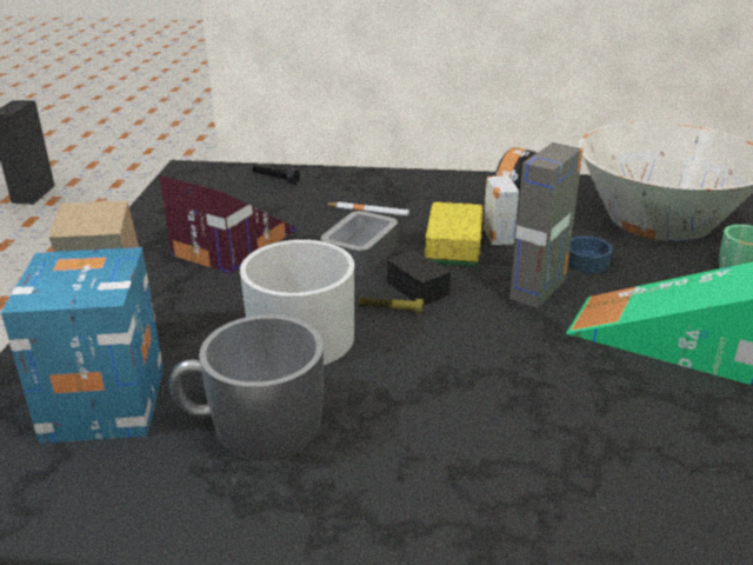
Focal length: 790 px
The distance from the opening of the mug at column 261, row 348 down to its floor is 7.3 cm.
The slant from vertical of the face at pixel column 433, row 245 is 0°.
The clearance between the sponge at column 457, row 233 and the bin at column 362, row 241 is 3.7 cm.
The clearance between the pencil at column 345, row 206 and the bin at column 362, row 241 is 6.2 cm.
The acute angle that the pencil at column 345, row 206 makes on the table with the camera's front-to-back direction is 74°.
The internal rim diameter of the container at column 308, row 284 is 9.7 cm.
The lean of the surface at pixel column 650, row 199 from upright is 29°.
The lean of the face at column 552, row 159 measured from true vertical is 90°.
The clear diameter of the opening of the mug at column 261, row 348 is 8.8 cm.
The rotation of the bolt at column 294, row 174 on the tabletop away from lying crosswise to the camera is 27°.
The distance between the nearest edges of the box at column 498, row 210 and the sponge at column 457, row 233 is 0.5 cm.
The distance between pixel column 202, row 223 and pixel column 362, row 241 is 18.9 cm.
